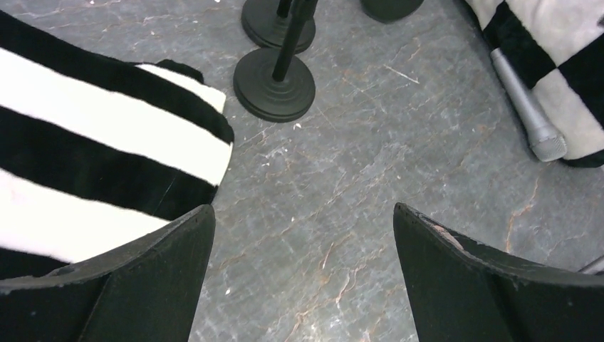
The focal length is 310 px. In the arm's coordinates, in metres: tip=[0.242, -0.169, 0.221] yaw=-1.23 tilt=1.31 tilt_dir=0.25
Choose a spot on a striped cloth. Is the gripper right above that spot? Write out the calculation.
Striped cloth: pixel (116, 131)
Spot straight below the gripper: (245, 263)
Offset right in the image ≈ -0.142 m
Offset up in the image ≈ 0.117 m
Image right, in the arm's axes = (cos(yaw), sin(yaw)) = (cos(-1.23), sin(-1.23)) = (0.334, -0.942)
Image up, in the arm's axes = (-sin(yaw), cos(yaw)) = (0.942, 0.334)
Move = offset right × image right + offset up × image up = -0.142 × (0.334, -0.942) + 0.117 × (0.942, 0.334) = (0.063, 0.173) m
New position = tip + move = (0.242, -0.169) + (0.063, 0.173) = (0.305, 0.004) m
Distance to move = √(0.063² + 0.173²) = 0.184 m
Lined up (within 0.02 m)? 0.184 ≥ 0.02, so no
